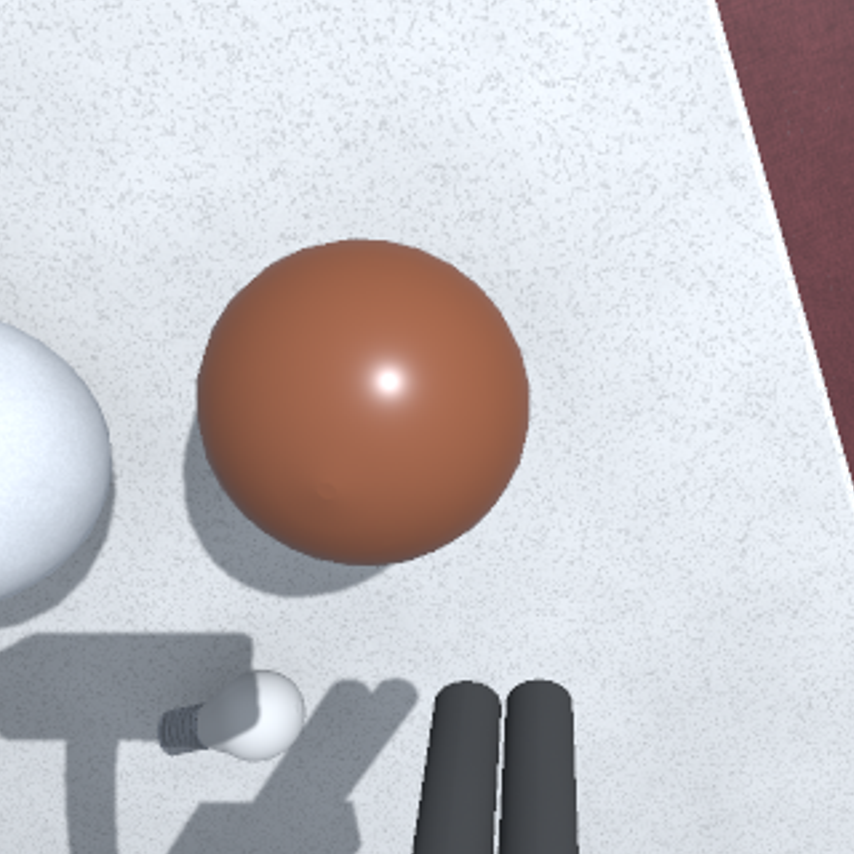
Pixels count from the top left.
Forward distance along the tool axis, fingertips to the ball @ <361, 401>, in metres? -> 0.013 m
Should the hand be moved left or right to match up with the ball @ <361, 401>? -> left
Test item: indicate whether the bulb is located left or right of the gripper. -> left
distance from camera to the bulb, in metres? -> 0.242 m
